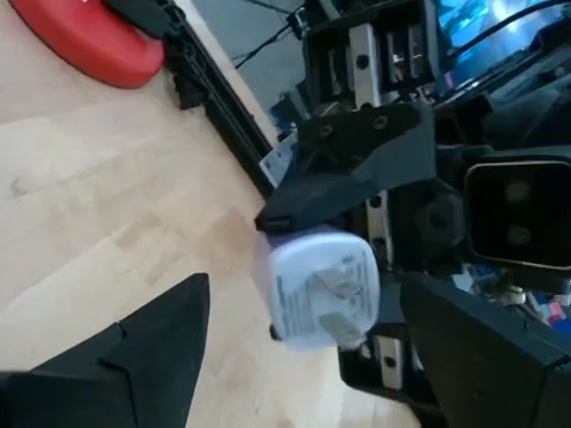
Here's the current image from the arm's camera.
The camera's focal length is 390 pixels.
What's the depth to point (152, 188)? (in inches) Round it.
13 in
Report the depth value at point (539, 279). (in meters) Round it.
0.16 m
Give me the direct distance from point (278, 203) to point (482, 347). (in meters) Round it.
0.07 m
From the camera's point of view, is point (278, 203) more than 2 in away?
Yes
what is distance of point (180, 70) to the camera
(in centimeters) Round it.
41 cm
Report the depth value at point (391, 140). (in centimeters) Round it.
14 cm
